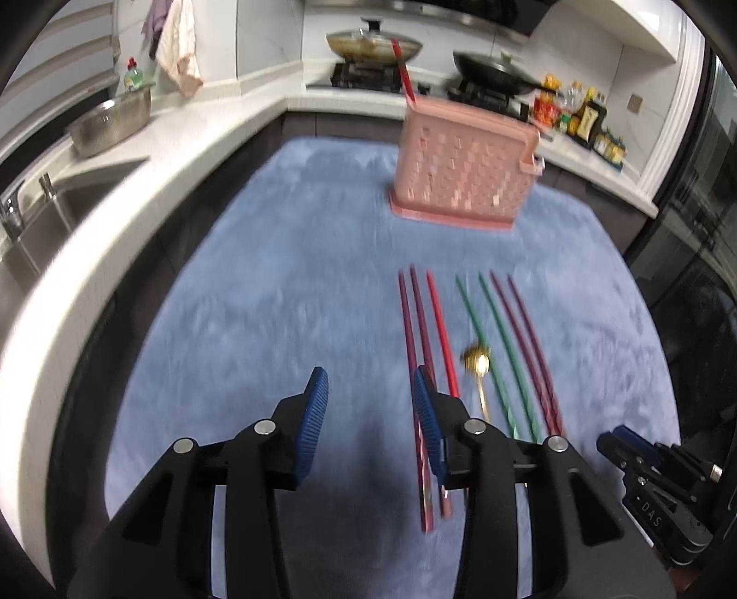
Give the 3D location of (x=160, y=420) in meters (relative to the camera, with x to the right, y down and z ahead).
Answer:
(-0.176, 0.102, 0.173)

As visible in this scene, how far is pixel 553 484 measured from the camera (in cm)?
4.8

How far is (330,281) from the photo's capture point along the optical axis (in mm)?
280

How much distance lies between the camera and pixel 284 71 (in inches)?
29.24

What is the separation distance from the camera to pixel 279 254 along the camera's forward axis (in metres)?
0.294

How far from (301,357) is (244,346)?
5.2 centimetres

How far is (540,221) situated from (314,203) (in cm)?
36.7

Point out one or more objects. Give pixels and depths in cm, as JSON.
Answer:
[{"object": "blue plush cloth", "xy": [286, 295], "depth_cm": 26.4}, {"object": "white stone counter", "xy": [152, 152], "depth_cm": 33.2}, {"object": "pink perforated plastic utensil basket", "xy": [465, 171], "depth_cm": 29.7}, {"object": "gold spoon", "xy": [477, 364], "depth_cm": 22.8}]

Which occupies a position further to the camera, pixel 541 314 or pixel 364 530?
pixel 541 314

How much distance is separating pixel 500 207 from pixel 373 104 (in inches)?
17.88

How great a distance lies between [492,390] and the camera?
0.740 feet

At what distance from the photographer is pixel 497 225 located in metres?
0.365

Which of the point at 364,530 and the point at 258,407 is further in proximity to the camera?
the point at 258,407

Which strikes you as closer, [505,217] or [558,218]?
[505,217]

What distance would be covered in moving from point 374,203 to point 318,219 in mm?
82

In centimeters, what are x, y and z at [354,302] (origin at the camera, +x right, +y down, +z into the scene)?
(-1.3, 0.3, 26.6)

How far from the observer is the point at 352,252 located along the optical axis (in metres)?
0.307

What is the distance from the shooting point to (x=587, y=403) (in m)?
0.218
